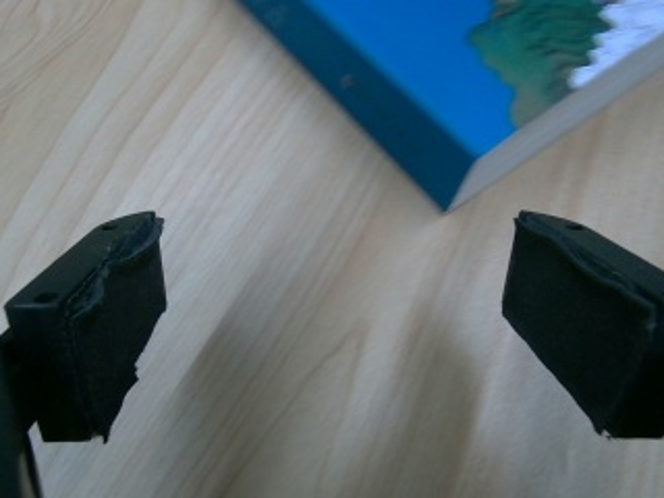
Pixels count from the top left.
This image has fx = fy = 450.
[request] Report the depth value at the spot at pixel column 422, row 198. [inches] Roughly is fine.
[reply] about 5 in
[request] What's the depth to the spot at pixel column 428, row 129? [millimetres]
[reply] about 121 mm
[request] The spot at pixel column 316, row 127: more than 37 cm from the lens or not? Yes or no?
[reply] no
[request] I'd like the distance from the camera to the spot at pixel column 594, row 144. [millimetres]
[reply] about 153 mm
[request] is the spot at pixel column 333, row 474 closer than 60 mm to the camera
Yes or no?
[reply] no
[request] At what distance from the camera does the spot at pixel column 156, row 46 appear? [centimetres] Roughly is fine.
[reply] about 16 cm
